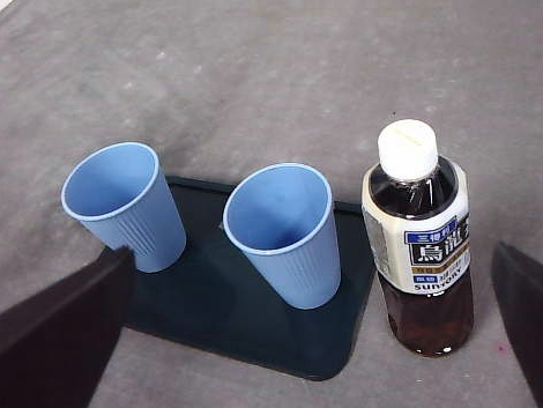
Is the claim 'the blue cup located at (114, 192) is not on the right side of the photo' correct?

yes

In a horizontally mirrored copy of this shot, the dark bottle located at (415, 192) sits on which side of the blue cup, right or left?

left

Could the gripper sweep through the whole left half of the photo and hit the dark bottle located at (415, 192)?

no

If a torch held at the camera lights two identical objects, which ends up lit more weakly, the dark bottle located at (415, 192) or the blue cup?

the blue cup

